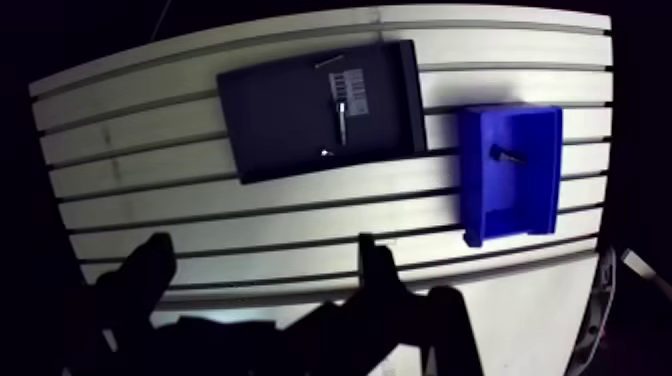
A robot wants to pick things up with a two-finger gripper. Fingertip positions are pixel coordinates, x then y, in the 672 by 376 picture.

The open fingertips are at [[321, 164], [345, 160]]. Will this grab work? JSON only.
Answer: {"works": false, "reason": "too_narrow"}

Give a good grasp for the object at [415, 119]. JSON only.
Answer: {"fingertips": [[331, 151], [335, 174]]}

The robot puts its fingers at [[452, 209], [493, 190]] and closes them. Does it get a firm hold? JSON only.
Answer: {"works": true}

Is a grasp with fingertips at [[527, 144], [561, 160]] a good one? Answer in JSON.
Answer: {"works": true}

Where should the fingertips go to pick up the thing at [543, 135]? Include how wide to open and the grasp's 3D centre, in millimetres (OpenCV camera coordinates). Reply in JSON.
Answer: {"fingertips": [[456, 172], [488, 167]], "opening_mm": 39, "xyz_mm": [155, -31, 401]}

